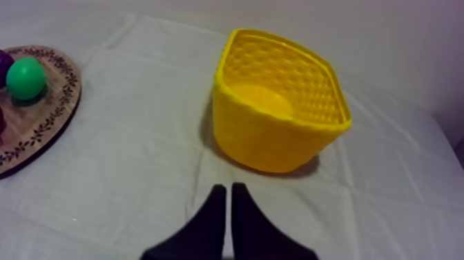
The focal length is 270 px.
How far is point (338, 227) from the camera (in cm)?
32.7
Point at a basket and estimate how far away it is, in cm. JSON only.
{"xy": [287, 122], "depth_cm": 27.2}
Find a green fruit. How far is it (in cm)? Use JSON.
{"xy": [26, 73], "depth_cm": 27.7}
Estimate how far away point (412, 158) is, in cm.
50.2
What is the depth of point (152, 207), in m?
0.273
